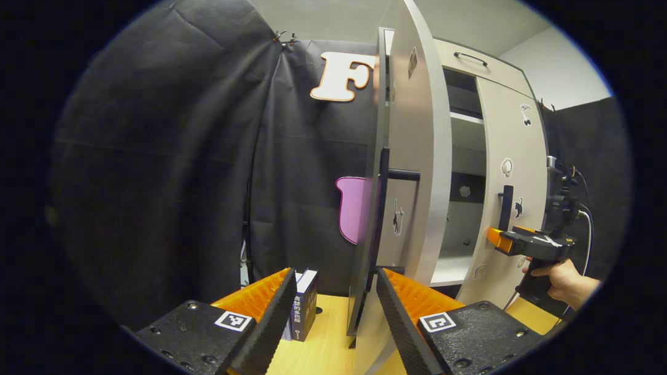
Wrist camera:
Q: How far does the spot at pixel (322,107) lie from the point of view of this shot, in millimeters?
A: 730 mm
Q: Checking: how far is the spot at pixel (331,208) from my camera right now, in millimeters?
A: 749 mm
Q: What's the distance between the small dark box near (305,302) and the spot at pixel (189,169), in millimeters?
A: 510 mm
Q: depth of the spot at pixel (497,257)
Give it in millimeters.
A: 338 mm
